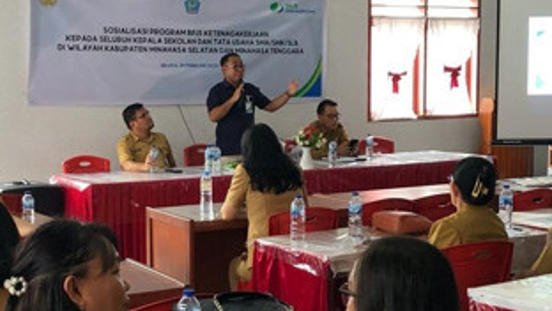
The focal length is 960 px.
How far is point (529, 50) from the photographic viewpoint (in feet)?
28.0

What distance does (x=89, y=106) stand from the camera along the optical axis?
337 inches

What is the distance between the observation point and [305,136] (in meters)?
7.66

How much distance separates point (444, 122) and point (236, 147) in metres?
3.24

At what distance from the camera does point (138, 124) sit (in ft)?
25.2

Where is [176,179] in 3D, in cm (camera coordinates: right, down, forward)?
(-70, 17, 672)

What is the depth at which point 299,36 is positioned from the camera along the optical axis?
9607 mm

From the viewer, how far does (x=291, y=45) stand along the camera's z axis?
9.56 metres

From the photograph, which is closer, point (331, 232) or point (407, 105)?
point (331, 232)

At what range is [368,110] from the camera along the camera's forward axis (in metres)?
10.1

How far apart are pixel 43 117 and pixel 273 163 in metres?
3.69

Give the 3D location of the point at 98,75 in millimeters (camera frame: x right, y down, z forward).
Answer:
(-1583, -715, 8570)

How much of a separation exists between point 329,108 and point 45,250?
6.63 meters

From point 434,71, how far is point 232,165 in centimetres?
403

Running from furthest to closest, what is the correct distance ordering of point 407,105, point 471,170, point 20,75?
1. point 407,105
2. point 20,75
3. point 471,170

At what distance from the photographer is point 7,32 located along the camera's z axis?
320 inches

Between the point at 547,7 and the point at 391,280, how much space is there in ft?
22.8

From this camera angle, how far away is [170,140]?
354 inches

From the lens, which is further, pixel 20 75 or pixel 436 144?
pixel 436 144

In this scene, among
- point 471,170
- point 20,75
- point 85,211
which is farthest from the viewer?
point 20,75

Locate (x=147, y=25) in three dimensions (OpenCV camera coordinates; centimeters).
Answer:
(-116, -117, 875)

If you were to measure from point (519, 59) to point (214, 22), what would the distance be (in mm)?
2786
